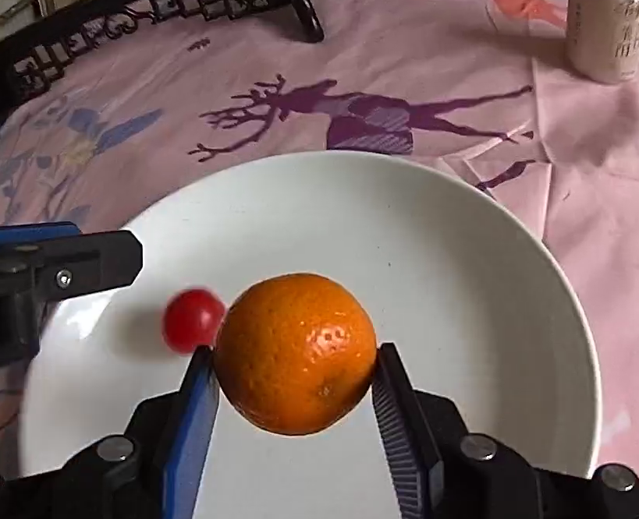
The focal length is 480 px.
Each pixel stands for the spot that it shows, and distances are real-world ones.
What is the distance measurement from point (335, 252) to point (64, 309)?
14.6 centimetres

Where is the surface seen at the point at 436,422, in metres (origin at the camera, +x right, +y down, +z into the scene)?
(0.023, 0.032, 0.088)

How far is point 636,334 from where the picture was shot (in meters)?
0.191

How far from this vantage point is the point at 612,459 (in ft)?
0.536

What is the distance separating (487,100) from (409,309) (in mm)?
171

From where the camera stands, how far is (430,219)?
23.4cm

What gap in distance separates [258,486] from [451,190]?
0.534ft

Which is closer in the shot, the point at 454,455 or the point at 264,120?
the point at 454,455

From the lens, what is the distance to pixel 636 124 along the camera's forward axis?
26.0cm

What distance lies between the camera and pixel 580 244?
225mm

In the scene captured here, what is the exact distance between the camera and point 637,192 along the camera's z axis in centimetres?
23.0

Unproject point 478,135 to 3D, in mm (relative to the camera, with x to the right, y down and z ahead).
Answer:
(101, -77, 284)

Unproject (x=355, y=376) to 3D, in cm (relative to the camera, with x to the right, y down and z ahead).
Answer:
(0.9, 2.8, 11.0)

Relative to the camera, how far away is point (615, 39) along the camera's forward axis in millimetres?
267

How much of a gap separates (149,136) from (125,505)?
331mm

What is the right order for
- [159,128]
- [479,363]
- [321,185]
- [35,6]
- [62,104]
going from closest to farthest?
[479,363] → [321,185] → [159,128] → [62,104] → [35,6]

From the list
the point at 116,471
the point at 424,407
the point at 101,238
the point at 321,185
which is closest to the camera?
the point at 116,471

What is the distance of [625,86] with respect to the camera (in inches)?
11.40

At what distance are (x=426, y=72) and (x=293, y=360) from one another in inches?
11.62

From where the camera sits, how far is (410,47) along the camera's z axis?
364mm

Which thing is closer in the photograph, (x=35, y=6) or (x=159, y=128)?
(x=159, y=128)

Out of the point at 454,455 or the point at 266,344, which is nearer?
the point at 454,455

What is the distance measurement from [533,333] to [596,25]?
236 mm
